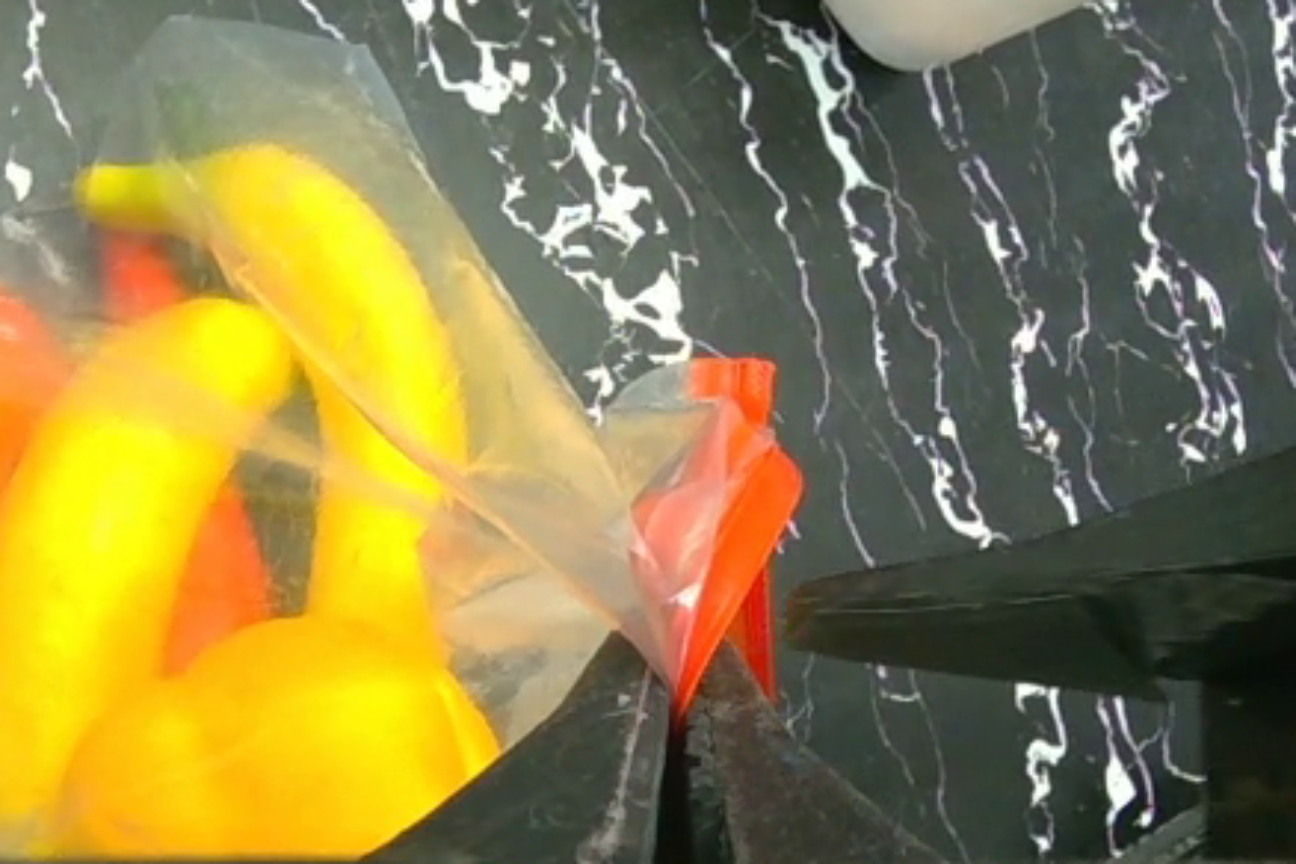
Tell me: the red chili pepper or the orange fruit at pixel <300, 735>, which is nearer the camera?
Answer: The orange fruit.
